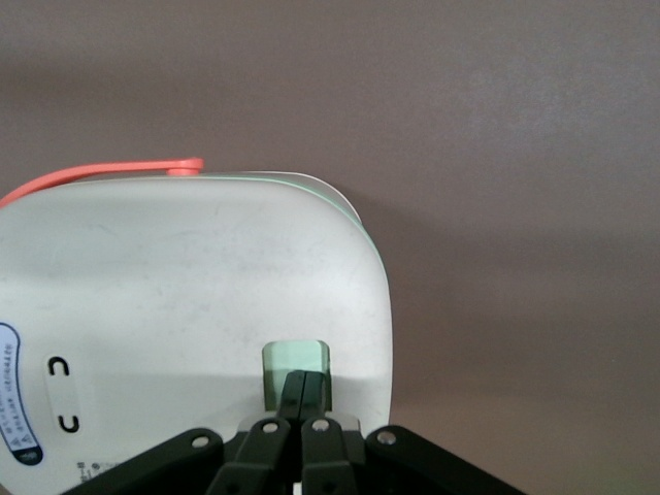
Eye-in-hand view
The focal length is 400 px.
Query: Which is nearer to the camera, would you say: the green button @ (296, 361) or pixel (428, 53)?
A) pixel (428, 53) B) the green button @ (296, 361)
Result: B) the green button @ (296, 361)
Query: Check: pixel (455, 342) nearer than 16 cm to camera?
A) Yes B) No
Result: B) No
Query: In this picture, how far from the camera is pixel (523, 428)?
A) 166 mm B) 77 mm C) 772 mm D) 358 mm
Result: D) 358 mm
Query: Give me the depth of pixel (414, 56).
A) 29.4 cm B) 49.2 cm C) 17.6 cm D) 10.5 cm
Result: A) 29.4 cm
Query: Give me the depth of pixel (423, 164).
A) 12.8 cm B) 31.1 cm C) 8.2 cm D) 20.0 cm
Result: B) 31.1 cm
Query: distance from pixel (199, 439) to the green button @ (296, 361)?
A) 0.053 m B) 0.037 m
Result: A) 0.053 m
